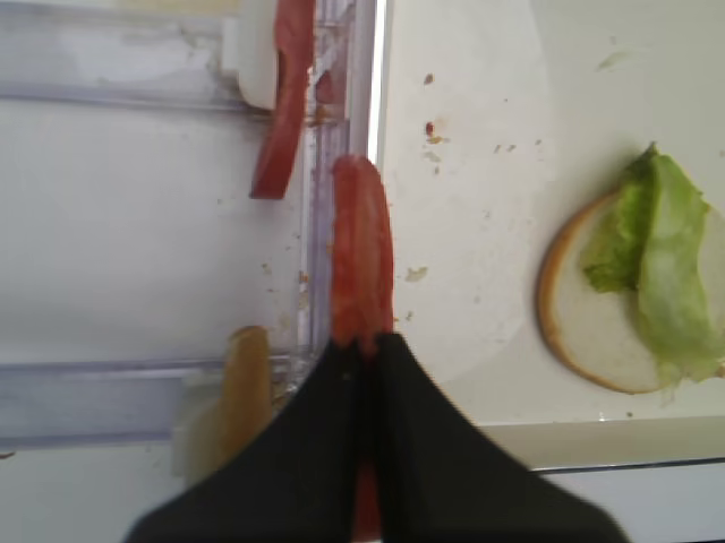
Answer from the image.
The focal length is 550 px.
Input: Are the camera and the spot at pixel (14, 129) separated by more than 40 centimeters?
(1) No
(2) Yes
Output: 1
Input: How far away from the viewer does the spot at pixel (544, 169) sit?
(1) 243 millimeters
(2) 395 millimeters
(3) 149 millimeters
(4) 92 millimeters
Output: 1
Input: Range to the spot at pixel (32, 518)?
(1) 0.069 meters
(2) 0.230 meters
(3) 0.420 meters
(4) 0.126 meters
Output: 2
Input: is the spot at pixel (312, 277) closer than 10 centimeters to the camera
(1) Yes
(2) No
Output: 2
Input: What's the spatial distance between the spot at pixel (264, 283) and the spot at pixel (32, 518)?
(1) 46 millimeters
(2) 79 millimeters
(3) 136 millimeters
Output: 3
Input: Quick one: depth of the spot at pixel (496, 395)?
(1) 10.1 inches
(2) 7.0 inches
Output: 1
